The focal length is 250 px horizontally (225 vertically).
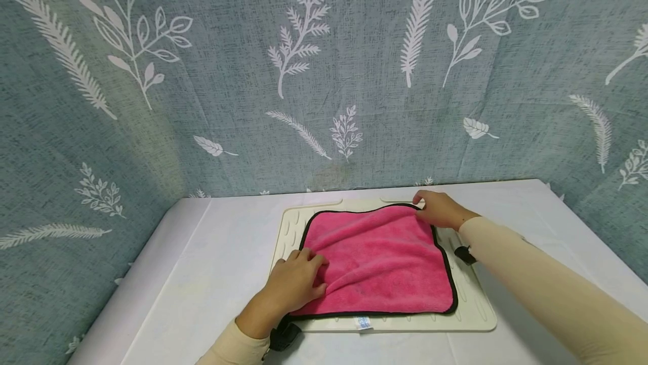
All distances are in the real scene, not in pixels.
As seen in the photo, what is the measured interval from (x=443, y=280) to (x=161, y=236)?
2.119 feet

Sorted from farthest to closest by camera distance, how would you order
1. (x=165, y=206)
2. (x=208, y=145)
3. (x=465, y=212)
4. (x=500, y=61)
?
(x=165, y=206), (x=208, y=145), (x=500, y=61), (x=465, y=212)

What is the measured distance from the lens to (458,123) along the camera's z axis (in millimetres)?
558

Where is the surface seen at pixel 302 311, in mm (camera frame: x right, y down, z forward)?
(-52, 252, 433)

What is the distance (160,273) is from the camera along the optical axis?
1.732 feet

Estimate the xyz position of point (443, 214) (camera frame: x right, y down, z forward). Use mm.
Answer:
(200, 64, 440)

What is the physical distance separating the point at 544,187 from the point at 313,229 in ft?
1.911

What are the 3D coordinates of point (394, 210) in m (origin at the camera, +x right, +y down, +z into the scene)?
(0.143, 0.072, 0.562)

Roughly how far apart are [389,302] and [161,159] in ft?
2.048

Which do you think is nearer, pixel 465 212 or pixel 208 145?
pixel 465 212

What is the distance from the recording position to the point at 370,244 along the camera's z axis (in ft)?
1.711

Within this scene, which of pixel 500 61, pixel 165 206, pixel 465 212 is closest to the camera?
pixel 465 212

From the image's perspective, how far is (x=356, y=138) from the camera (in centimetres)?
58.0

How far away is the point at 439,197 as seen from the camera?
476 millimetres

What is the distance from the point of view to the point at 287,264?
1.418 feet

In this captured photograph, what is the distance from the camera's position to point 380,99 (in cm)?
52.1

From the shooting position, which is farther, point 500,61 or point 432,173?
point 432,173

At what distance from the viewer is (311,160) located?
620 millimetres

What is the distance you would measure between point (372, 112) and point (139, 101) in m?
0.493

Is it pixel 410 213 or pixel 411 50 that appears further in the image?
pixel 410 213

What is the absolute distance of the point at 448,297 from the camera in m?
0.421

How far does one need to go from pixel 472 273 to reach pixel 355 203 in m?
0.294

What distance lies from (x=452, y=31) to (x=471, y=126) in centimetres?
22.2
